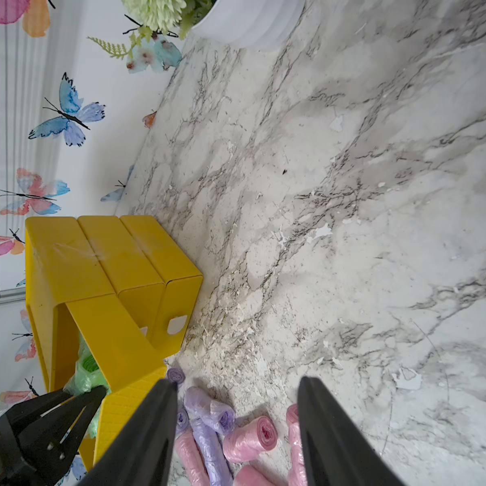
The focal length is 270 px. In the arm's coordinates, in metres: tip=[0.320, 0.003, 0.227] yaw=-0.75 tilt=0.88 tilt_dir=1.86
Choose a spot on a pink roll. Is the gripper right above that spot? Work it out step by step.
Pink roll: pixel (253, 439)
Going straight down, the gripper lands at: (408, 290)
Offset right in the picture ≈ -0.165 m
Offset up in the picture ≈ -0.216 m
Picture right, in the arm's axes = (cos(yaw), sin(yaw)) = (cos(-0.75), sin(-0.75)) = (0.732, -0.682)
Picture up, in the arm's axes = (-sin(yaw), cos(yaw)) = (0.682, 0.732)
Move = offset right * picture right + offset up * picture up = -0.165 * (0.732, -0.682) + (-0.216) * (0.682, 0.732) = (-0.268, -0.046) m
New position = tip + move = (0.320, 0.003) + (-0.268, -0.046) = (0.052, -0.043) m
Distance to move = sqrt((-0.268)^2 + (-0.046)^2) = 0.272 m
Lined up (within 0.02 m)? 0.272 >= 0.02, so no
